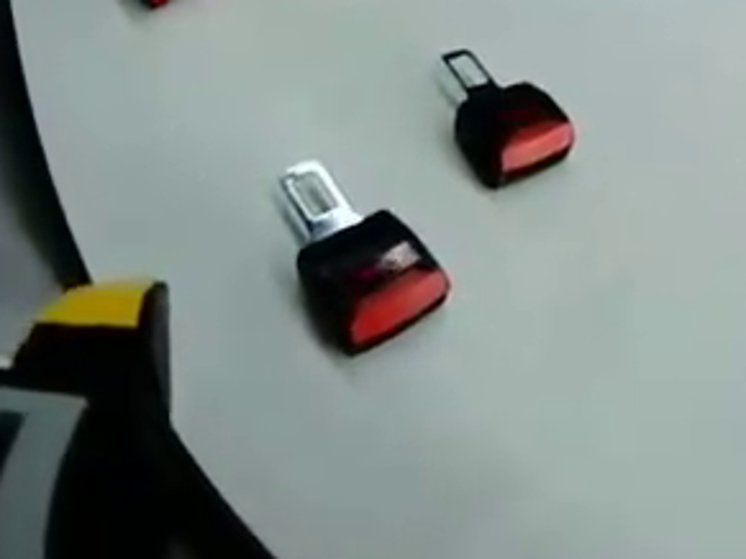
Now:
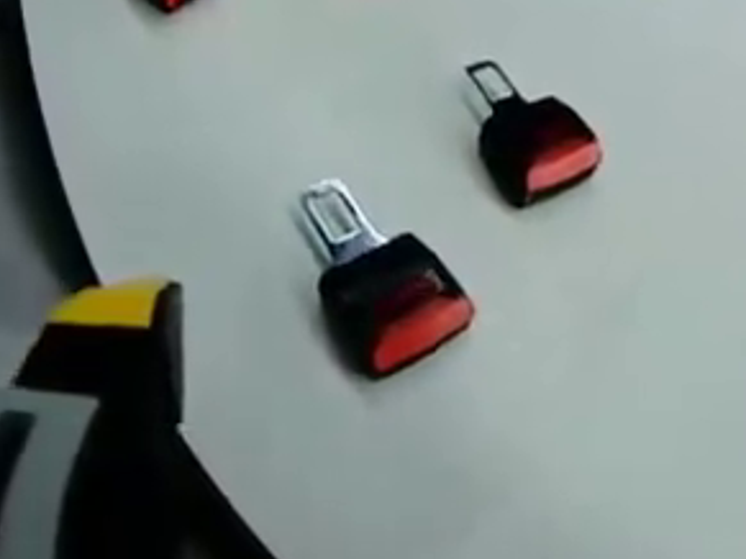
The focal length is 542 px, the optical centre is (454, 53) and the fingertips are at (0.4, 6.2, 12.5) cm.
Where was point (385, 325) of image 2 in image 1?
[361, 299]
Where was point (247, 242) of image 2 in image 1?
[228, 226]
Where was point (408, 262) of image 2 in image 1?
[384, 238]
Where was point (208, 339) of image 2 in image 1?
[193, 327]
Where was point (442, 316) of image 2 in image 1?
[417, 289]
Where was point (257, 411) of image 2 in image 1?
[242, 391]
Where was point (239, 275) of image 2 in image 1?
[221, 258]
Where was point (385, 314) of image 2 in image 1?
[362, 287]
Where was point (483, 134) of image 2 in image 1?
[458, 119]
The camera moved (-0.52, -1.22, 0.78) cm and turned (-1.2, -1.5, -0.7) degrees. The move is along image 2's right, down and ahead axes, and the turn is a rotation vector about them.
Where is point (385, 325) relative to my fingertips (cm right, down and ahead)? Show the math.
Same point in image 1: (361, 299)
Lens distortion: too large to triangulate
Depth ~ 18.0 cm
Right of the camera ~ -2.5 cm
Down from the camera ~ 10.0 cm
Offset = (right, down, depth) - fingertips = (-2.5, 10.0, 18.0) - (0.4, 6.2, 12.5) = (-2.9, 3.8, 5.5) cm
Between the fingers? no
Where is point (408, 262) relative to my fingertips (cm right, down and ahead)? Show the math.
Same point in image 1: (384, 238)
Lens distortion: small
Without the rotation = (384, 238) rotated by (1.2, 1.5, 0.7) degrees = (397, 224)
Disparity in y = 224 - 262 = -38 px
Pixels from centre = 224 - 53 = 171 px
Depth = (focal length * move down - pixels from centre * move ahead) / disparity = (542 * (-1.22) - 171 * 0.78) / (-38) = (-661.24 - 133.38) / (-38) = -794.62 / (-38) = 20.9 cm
Right of the camera ~ -1.9 cm
Down from the camera ~ 8.5 cm
Offset = (right, down, depth) - fingertips = (-1.9, 8.5, 20.9) - (0.4, 6.2, 12.5) = (-2.3, 2.3, 8.4) cm
Between the fingers? no
